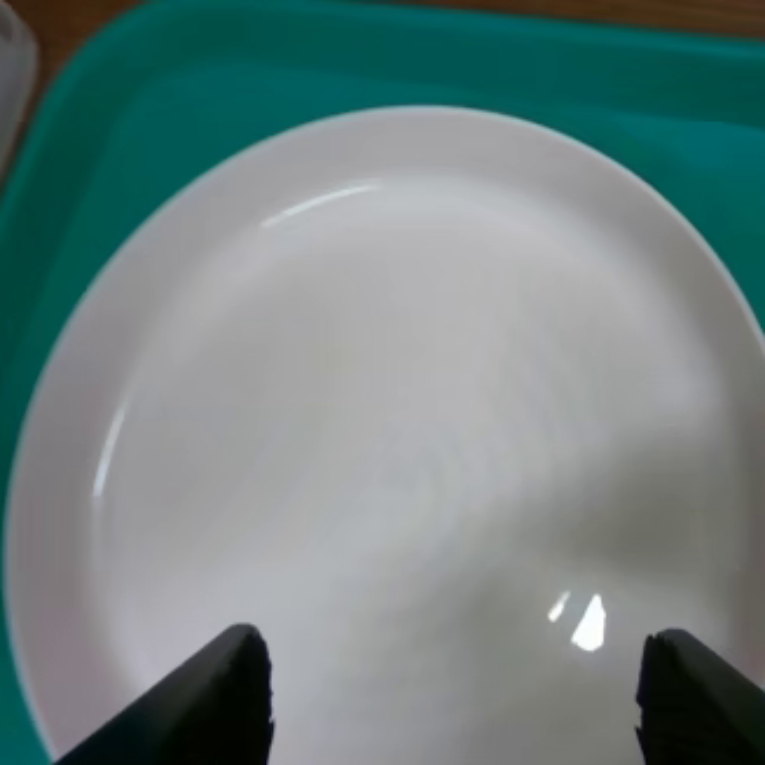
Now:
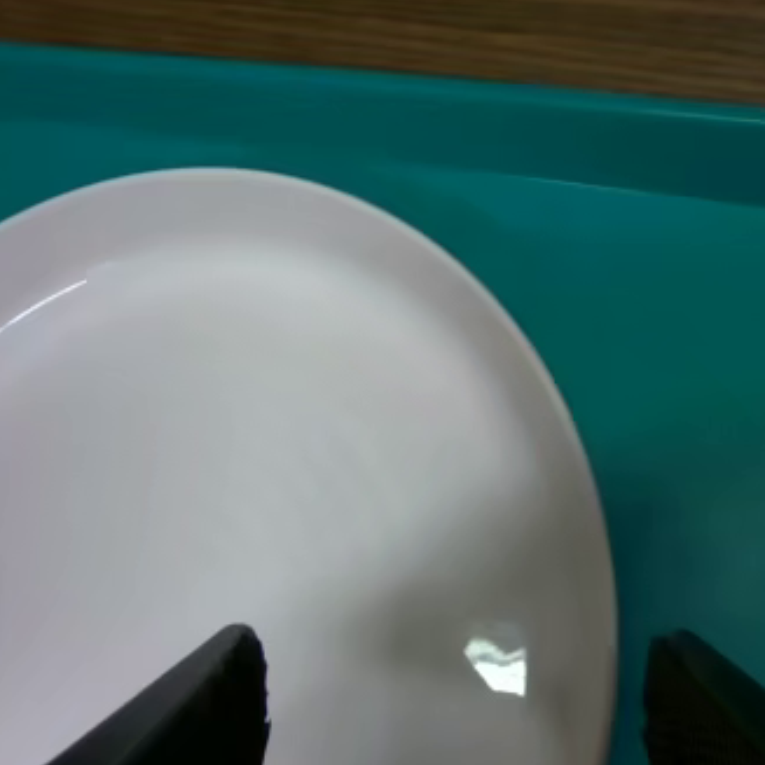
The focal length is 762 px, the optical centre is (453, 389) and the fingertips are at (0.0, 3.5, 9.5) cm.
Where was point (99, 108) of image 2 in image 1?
[324, 50]
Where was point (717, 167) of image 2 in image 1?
out of view
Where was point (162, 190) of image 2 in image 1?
[391, 126]
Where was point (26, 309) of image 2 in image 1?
[262, 229]
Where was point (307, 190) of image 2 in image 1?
[525, 130]
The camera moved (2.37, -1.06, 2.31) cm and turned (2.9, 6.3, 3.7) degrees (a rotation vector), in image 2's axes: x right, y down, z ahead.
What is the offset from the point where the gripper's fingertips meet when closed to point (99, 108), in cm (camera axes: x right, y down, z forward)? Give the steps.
Match in image 1: (324, 50)
Lens distortion: small
With the camera's turn undone = (324, 50) rotated by (-2.9, -6.3, -3.7) degrees = (219, 99)
Disparity in x = 219 - 99 = 120 px
Pixels from centre = 219 - 453 = -234 px
Depth = (focal length × move right - pixels from centre × move ahead) / disparity = (762 × 2.37 - (-234) × 2.31) / 120 = (1805.94 - (-540.54)) / 120 = 2346.48 / 120 = 19.6 cm
Right of the camera = (x - centre x) × depth / focal length = (99 - 453) × 19.6 / 762 = -9.1 cm
Down from the camera = (y - centre y) × depth / focal length = (108 - 389) × 19.6 / 762 = -7.2 cm
Offset = (right, down, depth) - fingertips = (-9.1, -7.2, 19.6) - (0.0, 3.5, 9.5) = (-9.1, -10.7, 10.1) cm
Between the fingers? no
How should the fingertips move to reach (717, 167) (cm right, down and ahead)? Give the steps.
Match in image 1: out of view, so can't triangulate
Estimated depth ≈ 16.0 cm
Right of the camera = (x - centre x) × depth / focal length = (717 - 453) × 16.0 / 762 = 5.5 cm
Down from the camera = (y - centre y) × depth / focal length = (167 - 389) × 16.0 / 762 = -4.7 cm
Offset = (right, down, depth) - fingertips = (5.5, -4.7, 16.0) - (0.0, 3.5, 9.5) = (5.5, -8.2, 6.5) cm
Between the fingers? no
